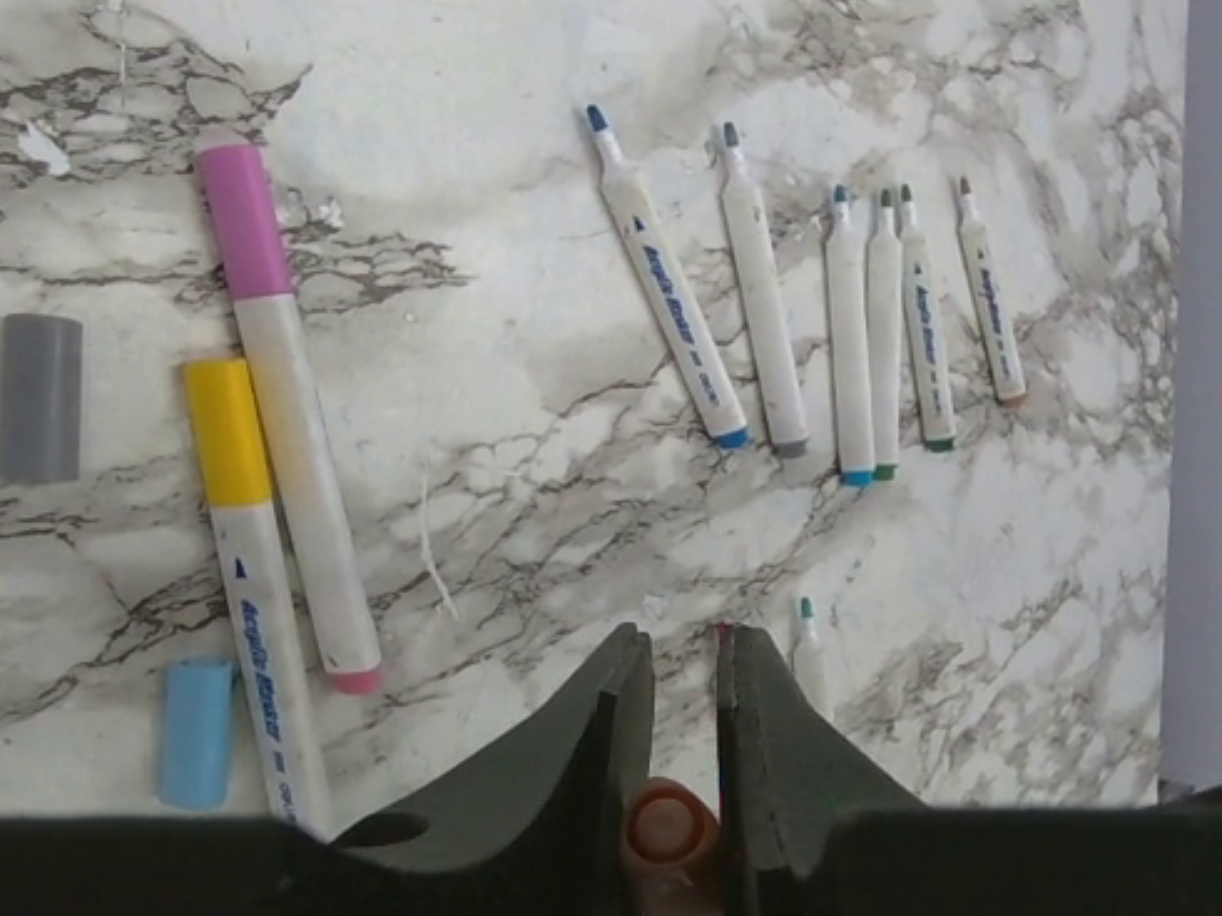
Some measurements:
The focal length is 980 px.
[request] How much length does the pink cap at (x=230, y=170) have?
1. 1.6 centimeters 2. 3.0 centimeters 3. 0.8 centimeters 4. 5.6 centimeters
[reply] 2
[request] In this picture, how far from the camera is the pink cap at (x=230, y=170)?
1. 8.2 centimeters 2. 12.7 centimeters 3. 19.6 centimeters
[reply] 3
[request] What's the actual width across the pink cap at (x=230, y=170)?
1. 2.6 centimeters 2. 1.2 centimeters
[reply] 2
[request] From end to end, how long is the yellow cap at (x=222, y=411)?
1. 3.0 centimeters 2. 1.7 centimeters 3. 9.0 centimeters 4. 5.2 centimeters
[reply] 1
